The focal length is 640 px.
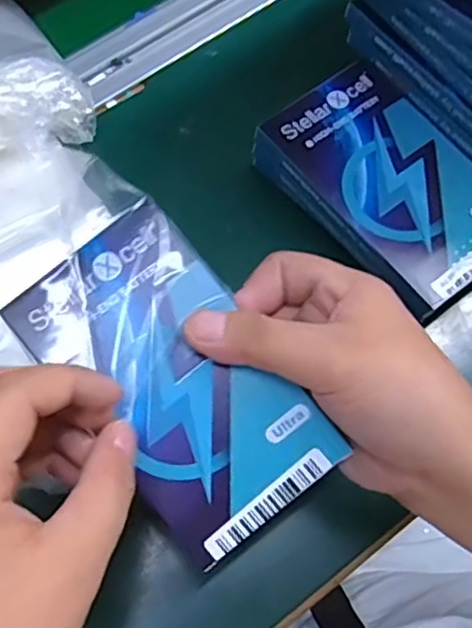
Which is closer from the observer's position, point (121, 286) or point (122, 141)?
point (121, 286)

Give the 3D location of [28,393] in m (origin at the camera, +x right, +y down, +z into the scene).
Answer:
(-0.067, 0.026, 0.200)

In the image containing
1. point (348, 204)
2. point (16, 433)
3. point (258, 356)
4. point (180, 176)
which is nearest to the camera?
point (16, 433)

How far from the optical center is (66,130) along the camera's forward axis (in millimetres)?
353

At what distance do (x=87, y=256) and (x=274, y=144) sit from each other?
0.141m

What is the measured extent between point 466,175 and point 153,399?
0.216 meters

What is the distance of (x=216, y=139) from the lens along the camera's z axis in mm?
400

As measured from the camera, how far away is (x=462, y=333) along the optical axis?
36.4cm

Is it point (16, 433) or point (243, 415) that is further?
point (243, 415)

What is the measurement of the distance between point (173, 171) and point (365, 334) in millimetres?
189

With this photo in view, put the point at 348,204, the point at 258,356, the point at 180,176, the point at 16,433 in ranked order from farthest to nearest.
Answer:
the point at 180,176 → the point at 348,204 → the point at 258,356 → the point at 16,433

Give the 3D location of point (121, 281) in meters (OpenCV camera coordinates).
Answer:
(-0.047, -0.013, 0.260)

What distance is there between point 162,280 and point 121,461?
77 millimetres

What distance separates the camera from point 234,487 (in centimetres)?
25.1

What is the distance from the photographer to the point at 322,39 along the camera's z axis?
1.333 ft

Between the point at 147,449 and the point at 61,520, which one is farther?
the point at 147,449

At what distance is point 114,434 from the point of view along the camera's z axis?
22.8cm

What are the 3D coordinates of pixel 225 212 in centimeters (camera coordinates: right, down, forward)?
(-0.7, -5.7, 37.4)

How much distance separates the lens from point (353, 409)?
0.244 m

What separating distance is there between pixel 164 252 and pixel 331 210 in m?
0.117

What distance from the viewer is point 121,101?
0.411 meters

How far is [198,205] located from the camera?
37.8 cm

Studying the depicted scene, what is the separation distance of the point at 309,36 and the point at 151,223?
209mm
